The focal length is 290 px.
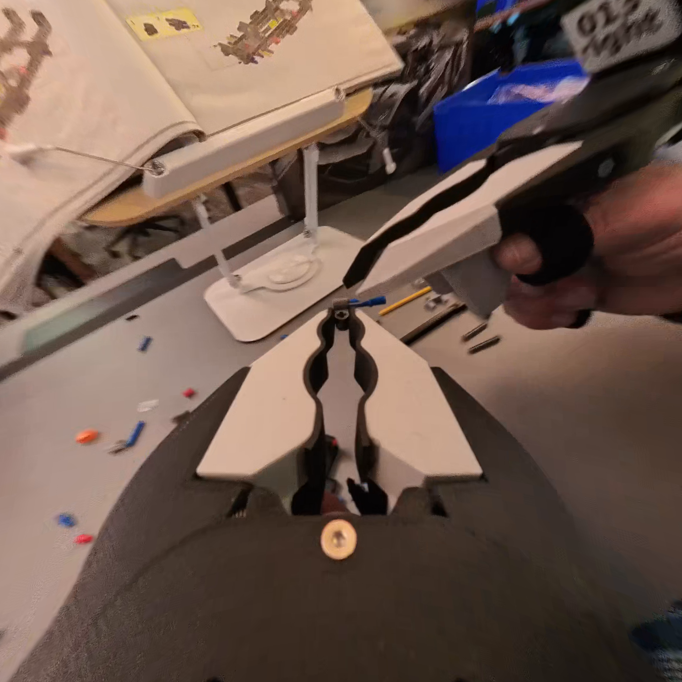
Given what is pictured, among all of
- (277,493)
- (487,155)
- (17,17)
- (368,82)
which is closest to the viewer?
(277,493)

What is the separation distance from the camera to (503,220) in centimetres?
11.1

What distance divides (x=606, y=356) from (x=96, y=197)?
0.416m

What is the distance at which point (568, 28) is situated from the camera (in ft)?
0.442

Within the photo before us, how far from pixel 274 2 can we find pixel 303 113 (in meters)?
0.134

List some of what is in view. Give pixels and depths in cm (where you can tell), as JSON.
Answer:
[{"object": "blue pin", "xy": [366, 303]}, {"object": "small grey connector", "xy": [340, 304], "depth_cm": 14.4}, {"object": "instruction book", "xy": [228, 55], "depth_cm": 26.1}]

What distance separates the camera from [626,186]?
0.402ft

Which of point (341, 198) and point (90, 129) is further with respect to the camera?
point (341, 198)

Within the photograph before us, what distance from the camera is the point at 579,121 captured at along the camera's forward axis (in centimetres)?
11.6

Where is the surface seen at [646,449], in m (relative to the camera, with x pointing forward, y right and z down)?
(0.186, 0.198, 0.070)

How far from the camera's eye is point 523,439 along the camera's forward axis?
205 millimetres

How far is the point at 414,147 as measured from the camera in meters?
0.534

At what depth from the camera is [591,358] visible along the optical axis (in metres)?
0.234

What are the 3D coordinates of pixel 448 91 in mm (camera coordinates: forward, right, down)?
(498, 187, -435)

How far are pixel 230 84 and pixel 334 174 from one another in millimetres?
271

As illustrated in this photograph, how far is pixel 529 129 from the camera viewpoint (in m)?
0.141

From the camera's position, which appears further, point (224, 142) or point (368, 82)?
point (368, 82)

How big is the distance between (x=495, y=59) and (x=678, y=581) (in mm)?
3631
